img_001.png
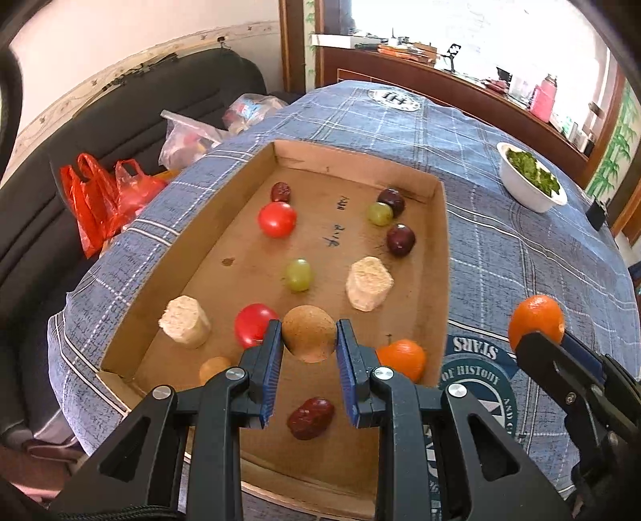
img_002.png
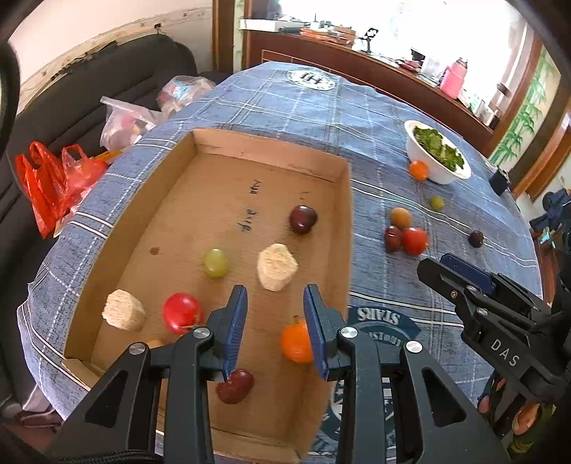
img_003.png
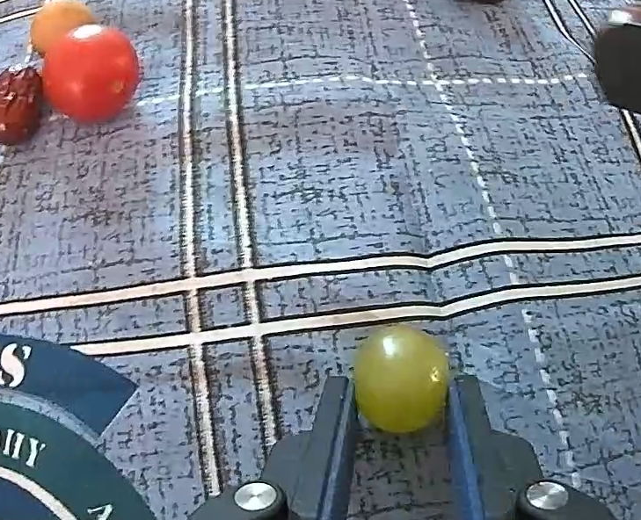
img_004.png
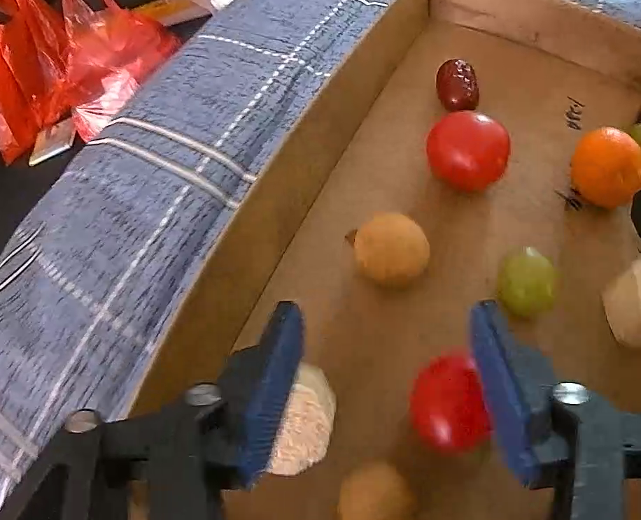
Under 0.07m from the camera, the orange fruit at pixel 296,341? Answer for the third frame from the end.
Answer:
No
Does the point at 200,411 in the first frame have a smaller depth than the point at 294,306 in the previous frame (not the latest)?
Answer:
Yes
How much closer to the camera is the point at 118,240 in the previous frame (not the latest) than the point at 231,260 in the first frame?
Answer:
0.064m
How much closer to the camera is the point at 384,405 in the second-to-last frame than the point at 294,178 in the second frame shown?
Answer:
0.148m
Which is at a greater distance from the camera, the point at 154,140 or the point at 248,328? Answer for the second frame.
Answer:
The point at 154,140
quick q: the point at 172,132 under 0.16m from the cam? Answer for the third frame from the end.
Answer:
No
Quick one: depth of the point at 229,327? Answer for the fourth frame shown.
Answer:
0.158m
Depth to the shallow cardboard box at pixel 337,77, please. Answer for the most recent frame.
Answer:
0.165m
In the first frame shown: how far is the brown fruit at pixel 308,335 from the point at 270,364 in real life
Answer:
0.026m
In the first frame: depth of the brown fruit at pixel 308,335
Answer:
0.107m
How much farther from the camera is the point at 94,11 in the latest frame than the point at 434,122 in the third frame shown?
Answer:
0.360m
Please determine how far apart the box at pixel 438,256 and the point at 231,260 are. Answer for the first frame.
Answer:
0.181m
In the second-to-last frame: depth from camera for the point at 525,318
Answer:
0.139m
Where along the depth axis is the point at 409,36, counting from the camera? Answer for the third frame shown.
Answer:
0.191m
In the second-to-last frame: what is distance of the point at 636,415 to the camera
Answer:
0.125m
